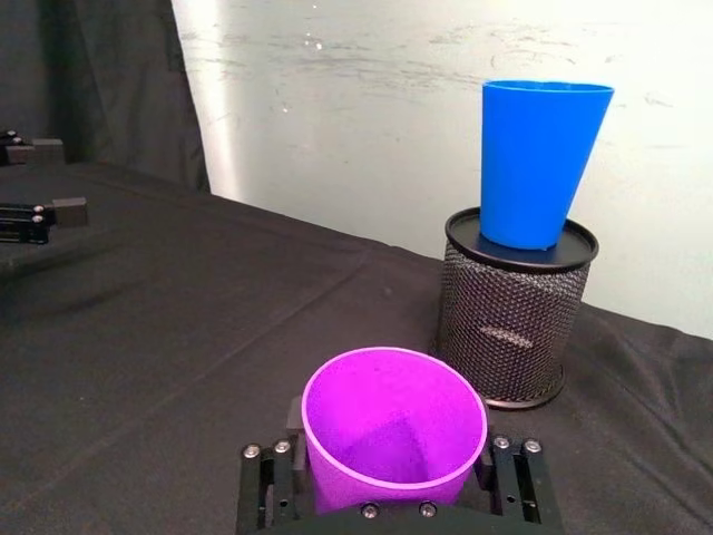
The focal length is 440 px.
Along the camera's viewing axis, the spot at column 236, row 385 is 11.0 inches out.
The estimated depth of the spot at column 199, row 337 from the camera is 12.6 inches.
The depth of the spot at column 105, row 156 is 31.2 inches.
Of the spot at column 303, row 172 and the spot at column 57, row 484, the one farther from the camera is the spot at column 303, row 172.
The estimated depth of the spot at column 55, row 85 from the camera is 27.6 inches.
